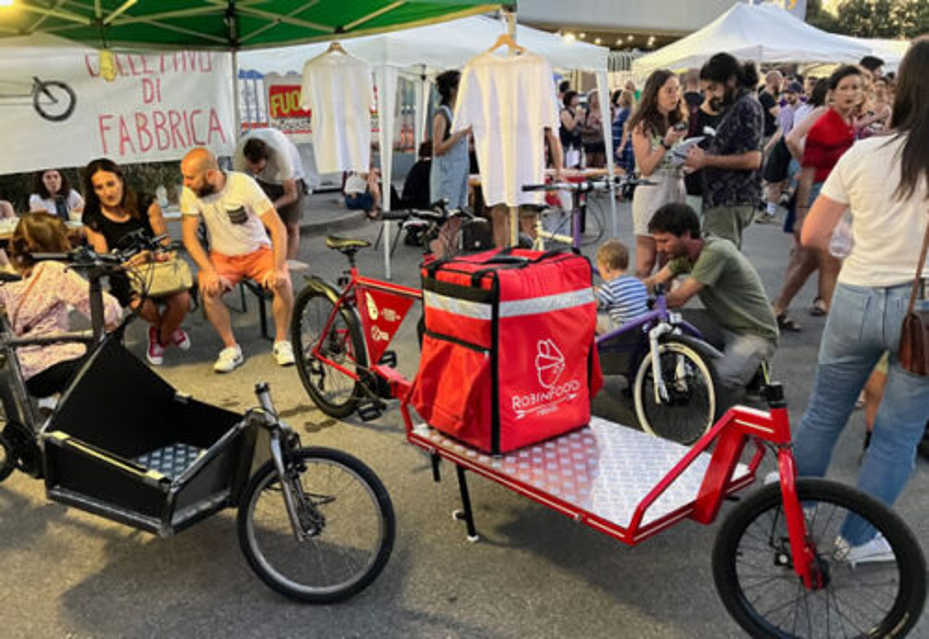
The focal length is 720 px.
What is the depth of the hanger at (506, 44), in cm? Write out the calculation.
Opposite edges: (488, 48), (525, 51)
Real size: about 27.3 cm
Size in the image = sqrt((525 - 488)^2 + (51 - 48)^2) = 37 px
Distance from the camera = focal length * real size / size in the image = 720 * 27.3 / 37 = 531.2 cm
